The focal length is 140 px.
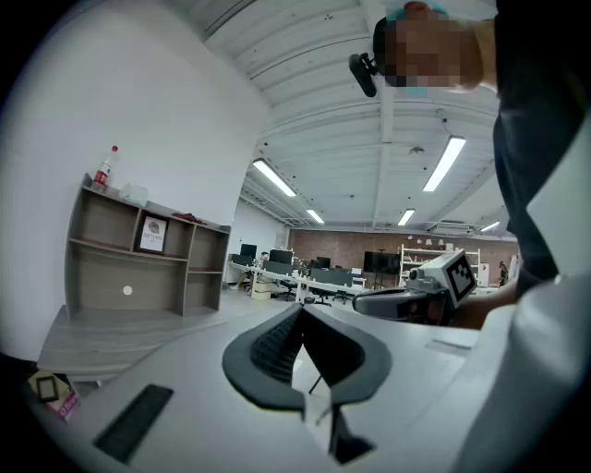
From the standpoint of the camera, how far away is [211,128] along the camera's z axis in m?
0.815

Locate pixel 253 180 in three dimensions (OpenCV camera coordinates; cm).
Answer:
(-109.6, -136.3, 321.6)

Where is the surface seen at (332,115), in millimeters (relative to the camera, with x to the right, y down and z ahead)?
(457, -1589, 1486)

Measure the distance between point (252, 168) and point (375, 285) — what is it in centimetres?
520.7

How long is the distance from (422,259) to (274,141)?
5.698 m

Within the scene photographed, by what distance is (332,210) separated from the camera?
4.575 metres

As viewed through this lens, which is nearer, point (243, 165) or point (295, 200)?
point (243, 165)

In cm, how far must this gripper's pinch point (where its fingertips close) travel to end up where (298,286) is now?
298.3

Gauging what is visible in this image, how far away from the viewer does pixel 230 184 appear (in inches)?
41.71

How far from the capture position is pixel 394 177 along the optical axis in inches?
94.59

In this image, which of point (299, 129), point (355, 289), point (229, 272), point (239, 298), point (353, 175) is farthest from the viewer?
point (229, 272)

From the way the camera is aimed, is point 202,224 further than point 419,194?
No

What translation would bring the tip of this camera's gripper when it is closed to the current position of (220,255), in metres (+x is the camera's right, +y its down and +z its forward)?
(-0.575, 0.088, 0.827)

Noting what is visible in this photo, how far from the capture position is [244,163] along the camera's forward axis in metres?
1.169

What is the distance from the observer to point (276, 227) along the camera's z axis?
559.2 cm

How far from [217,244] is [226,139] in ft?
2.829

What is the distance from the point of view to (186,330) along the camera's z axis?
0.512 metres

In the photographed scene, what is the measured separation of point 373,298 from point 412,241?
18.759ft

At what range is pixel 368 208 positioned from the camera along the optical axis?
393.6 cm

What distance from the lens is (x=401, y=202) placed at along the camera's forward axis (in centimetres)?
324.8

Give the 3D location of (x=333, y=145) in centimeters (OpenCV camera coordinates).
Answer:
(57.4, -146.5, 199.6)

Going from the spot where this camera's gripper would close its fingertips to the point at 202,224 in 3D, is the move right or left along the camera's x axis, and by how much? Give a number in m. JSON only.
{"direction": "left", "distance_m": 0.622}

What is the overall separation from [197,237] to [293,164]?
94.78 inches

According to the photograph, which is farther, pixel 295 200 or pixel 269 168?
pixel 295 200

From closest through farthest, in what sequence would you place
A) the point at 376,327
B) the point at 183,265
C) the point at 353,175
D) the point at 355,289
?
the point at 376,327
the point at 183,265
the point at 355,289
the point at 353,175

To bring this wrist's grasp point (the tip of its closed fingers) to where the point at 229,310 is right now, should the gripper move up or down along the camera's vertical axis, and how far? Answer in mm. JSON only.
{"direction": "down", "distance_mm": 491}

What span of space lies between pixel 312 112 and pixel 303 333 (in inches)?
86.53
